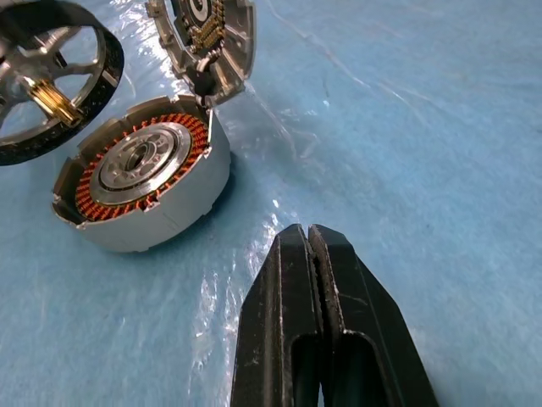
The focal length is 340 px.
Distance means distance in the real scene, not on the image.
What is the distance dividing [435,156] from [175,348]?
0.15m

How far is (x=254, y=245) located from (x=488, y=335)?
0.10 m

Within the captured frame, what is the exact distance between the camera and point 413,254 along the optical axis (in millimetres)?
136

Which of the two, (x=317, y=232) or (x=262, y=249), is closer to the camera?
(x=317, y=232)

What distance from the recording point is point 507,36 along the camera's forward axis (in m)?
0.20

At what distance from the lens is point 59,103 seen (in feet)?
0.56

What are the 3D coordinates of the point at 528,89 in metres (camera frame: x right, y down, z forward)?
(0.134, -0.059, 0.170)

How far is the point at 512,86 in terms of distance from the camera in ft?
0.57

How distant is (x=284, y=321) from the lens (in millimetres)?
60

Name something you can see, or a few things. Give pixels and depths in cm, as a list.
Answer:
- housing [139,174]: 16.8 cm

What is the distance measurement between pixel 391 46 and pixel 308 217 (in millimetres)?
146

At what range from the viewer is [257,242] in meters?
0.16

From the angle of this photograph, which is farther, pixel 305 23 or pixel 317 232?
pixel 305 23

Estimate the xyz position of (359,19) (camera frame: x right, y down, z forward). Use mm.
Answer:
(71, -145, 258)

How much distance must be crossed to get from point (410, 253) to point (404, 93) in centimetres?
10.5

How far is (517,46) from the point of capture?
0.625ft

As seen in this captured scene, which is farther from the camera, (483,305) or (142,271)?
(142,271)

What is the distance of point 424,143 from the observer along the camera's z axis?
0.551 feet
